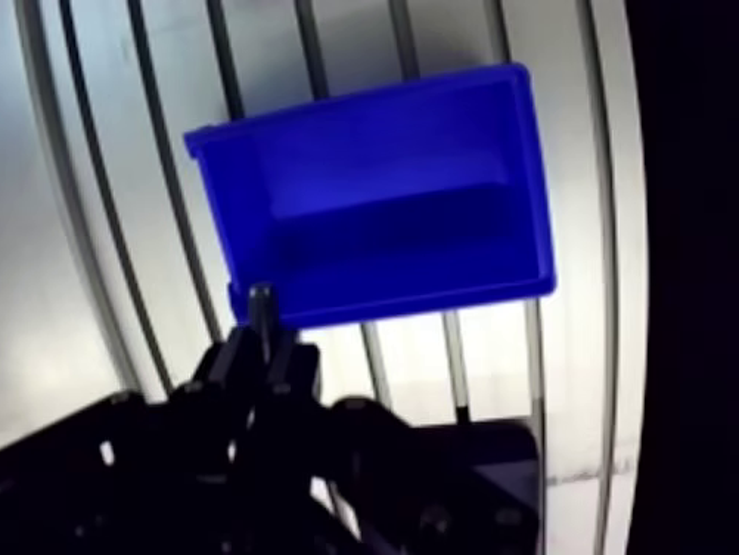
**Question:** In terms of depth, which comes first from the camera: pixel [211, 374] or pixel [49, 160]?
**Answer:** Pixel [211, 374]

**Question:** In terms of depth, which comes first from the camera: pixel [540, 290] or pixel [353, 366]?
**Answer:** Pixel [540, 290]

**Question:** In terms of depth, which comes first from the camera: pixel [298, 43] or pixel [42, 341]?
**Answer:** Pixel [298, 43]

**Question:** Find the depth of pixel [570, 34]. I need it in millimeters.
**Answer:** Approximately 270 mm

